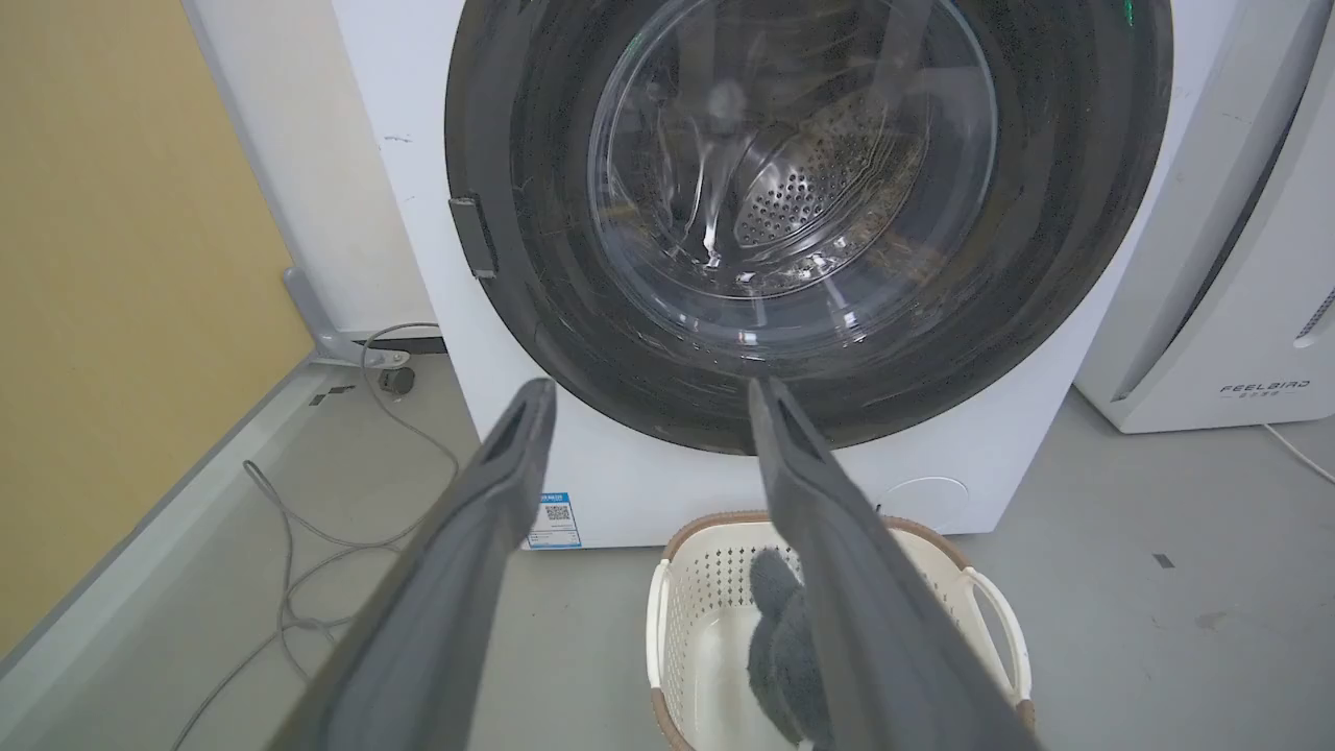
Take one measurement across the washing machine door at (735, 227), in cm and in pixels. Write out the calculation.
True size ≈ 48.4 cm
Endpoints: (456, 227), (1126, 227)
Apparent size = 1126 - 456 = 670 px
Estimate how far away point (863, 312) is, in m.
0.462
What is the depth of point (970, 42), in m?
0.335
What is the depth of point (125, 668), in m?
0.599
